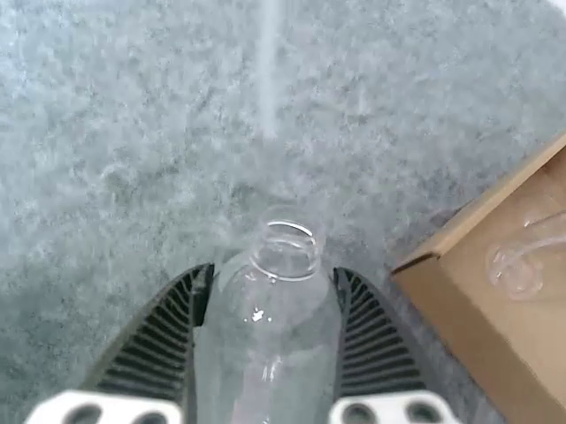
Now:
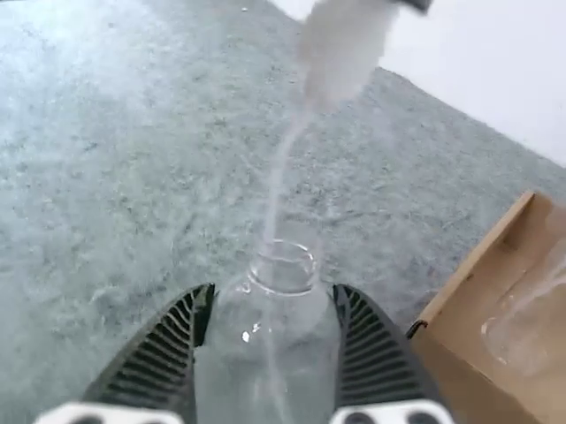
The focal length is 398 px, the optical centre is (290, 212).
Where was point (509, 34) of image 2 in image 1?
out of view
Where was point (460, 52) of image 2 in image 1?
out of view
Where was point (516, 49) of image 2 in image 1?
out of view
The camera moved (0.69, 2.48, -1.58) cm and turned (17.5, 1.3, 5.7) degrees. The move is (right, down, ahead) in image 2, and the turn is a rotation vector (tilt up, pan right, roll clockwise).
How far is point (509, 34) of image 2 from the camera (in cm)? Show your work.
Match in image 1: out of view, so can't triangulate
Estimated depth ≈ 43.3 cm
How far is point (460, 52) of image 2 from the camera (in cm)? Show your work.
Match in image 1: out of view, so can't triangulate
Estimated depth ≈ 47.7 cm
